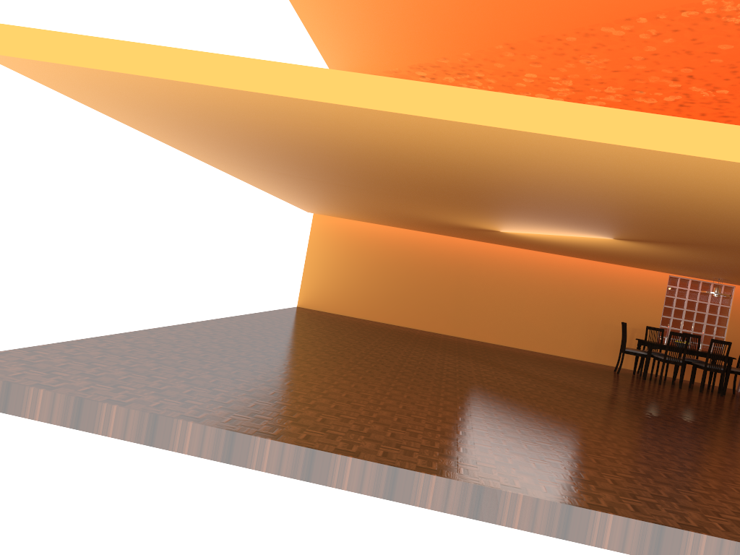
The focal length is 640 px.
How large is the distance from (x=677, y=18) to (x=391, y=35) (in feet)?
12.1

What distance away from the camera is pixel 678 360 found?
942cm

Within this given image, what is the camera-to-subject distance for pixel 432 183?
17.4 ft

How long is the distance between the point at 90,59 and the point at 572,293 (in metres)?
9.38

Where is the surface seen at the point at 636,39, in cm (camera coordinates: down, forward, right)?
(-285, 767, 319)

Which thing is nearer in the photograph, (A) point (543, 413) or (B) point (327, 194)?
(A) point (543, 413)

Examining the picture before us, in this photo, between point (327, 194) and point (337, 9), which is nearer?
point (327, 194)

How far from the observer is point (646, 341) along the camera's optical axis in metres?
9.77

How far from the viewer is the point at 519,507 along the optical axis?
3063 millimetres

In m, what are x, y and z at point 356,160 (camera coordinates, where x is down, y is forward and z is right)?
(-0.88, 4.81, -0.10)

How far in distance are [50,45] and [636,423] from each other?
5.26 m

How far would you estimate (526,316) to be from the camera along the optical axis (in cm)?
1127

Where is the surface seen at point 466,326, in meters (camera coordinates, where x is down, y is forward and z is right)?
(0.87, 11.41, 1.72)

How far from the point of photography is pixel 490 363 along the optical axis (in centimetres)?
829

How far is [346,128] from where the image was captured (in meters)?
3.74

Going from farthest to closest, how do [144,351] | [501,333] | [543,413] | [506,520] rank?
[501,333]
[543,413]
[144,351]
[506,520]

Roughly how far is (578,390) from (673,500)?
3.79m

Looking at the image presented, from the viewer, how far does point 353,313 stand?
11.7 meters

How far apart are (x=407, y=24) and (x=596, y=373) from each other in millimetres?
5569

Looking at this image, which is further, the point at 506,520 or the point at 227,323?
the point at 227,323

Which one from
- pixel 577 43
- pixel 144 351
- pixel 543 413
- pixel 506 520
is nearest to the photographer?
pixel 506 520

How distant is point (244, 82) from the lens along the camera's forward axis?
3.26 meters

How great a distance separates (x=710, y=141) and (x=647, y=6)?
4.66m
